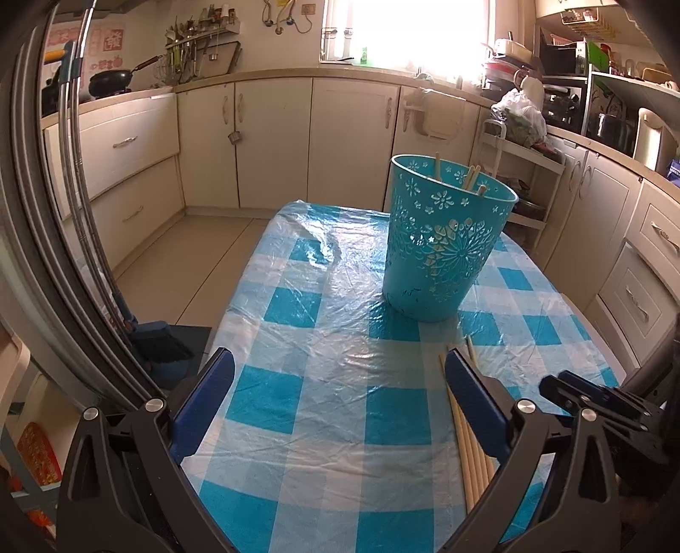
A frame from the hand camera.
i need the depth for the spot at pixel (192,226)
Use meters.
About 1.245 m
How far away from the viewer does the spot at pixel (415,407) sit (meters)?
About 0.199 m
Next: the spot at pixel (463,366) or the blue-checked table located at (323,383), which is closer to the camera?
The spot at pixel (463,366)
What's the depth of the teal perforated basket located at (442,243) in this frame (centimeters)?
About 21.6 cm
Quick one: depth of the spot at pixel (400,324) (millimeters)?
About 278 mm
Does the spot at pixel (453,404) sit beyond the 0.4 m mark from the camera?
No
